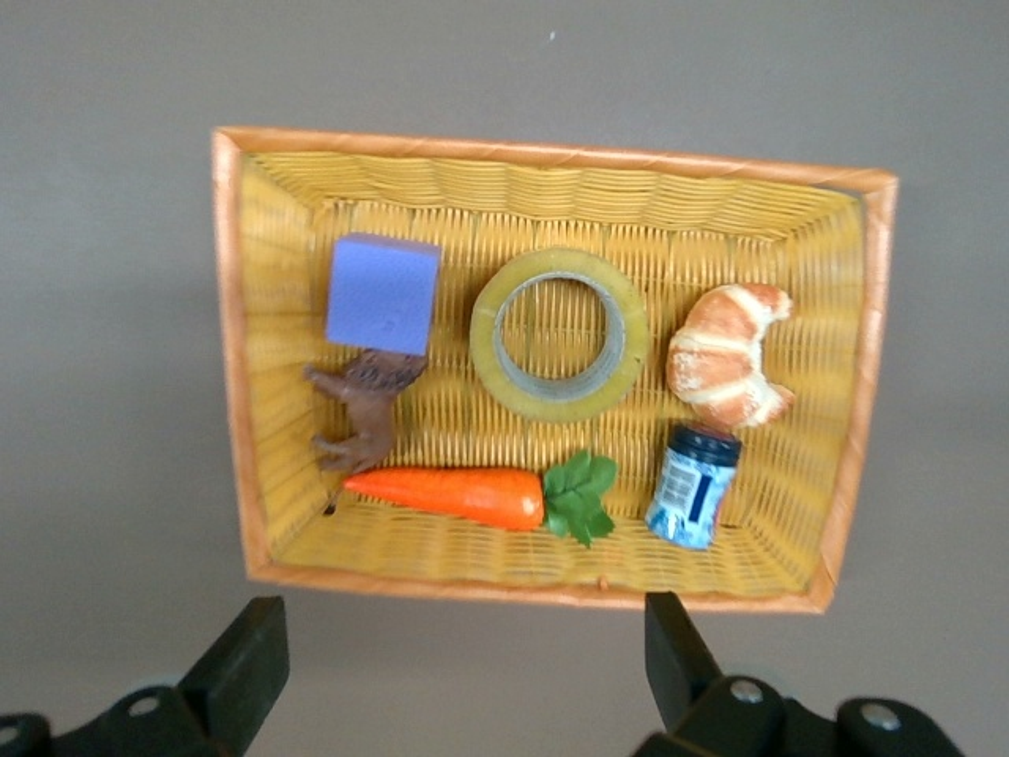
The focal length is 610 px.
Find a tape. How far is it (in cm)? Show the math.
Pixel: (576, 398)
Opposite edges: (470, 334), (648, 334)
Size in the image = 648 - 470 = 178 px
True size ~ 11.0 cm
Depth = focal length * true size / size in the image = 610 * 11.0 / 178 = 37.7 cm
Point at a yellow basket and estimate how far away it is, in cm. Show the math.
Pixel: (688, 224)
Opposite edges: (224, 355), (874, 394)
Size in the image = sqrt((874 - 224)**2 + (394 - 355)**2) = 651 px
True size ~ 39.5 cm
Depth = focal length * true size / size in the image = 610 * 39.5 / 651 = 37.0 cm
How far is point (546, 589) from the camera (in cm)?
40.9
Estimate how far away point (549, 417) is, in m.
0.393
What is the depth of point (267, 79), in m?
0.394
